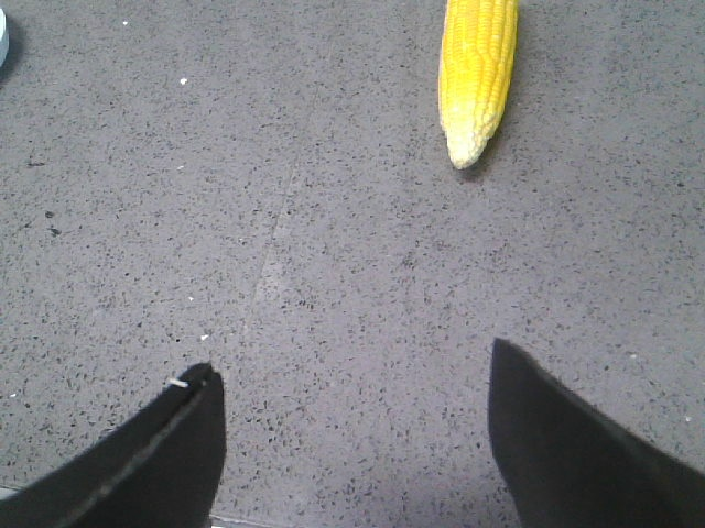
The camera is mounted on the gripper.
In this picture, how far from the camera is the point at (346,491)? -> The depth is 247 millimetres.
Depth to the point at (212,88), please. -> Depth: 417 millimetres.
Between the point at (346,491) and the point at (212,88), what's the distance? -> It comes to 306 millimetres.
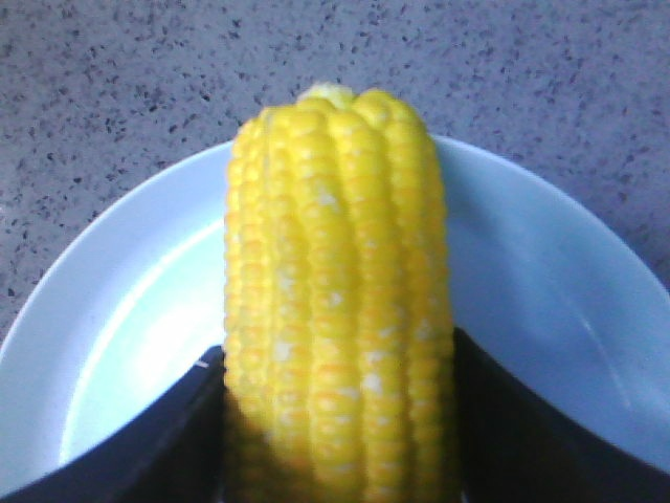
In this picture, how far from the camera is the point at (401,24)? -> The depth is 169 millimetres.
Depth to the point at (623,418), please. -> Depth: 129 millimetres.
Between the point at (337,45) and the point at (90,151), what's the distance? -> It comes to 90 millimetres.
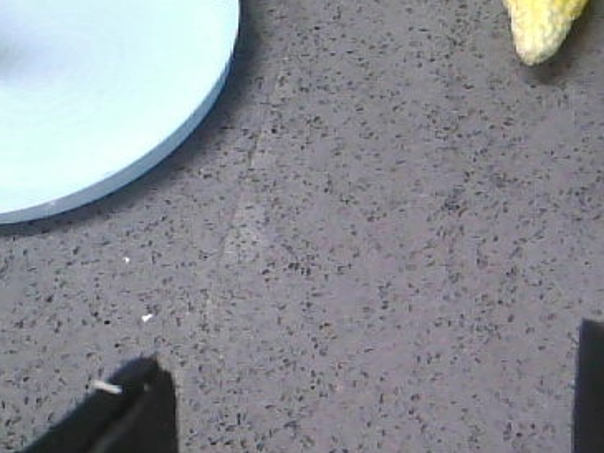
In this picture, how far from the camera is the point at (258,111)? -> The depth is 350 millimetres.
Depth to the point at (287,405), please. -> Depth: 279 millimetres.
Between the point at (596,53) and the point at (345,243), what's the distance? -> It comes to 140 millimetres.
